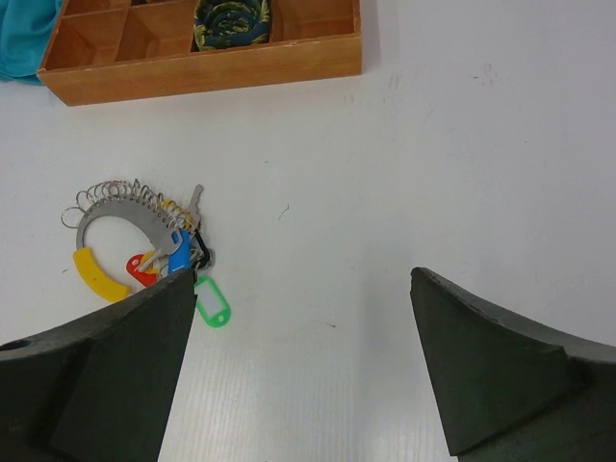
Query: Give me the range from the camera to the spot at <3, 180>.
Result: 40.6 cm
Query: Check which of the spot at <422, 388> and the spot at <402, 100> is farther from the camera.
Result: The spot at <402, 100>
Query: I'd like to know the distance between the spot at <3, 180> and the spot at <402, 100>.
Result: 43.4 cm
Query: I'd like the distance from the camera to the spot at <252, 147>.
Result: 37.5 cm
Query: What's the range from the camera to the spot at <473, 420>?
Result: 9.4 cm
